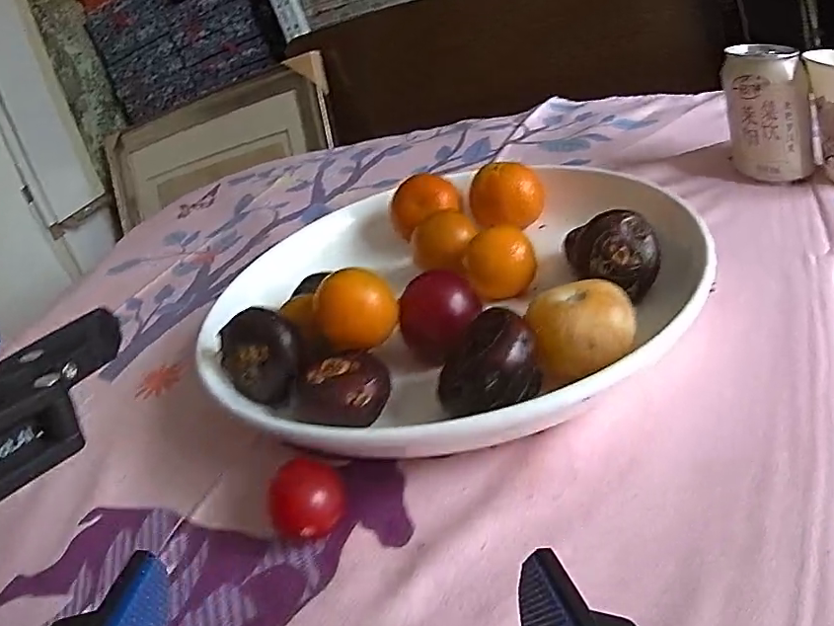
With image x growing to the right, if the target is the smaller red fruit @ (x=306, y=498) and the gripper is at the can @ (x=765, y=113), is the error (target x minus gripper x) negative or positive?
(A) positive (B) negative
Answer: (B) negative
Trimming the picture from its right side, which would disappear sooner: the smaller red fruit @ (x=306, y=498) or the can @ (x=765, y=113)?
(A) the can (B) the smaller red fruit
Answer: (A) the can
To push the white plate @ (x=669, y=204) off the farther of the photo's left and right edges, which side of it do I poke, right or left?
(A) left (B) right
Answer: (B) right
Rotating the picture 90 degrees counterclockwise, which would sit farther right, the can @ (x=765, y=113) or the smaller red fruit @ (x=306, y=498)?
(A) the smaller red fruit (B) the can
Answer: (A) the smaller red fruit
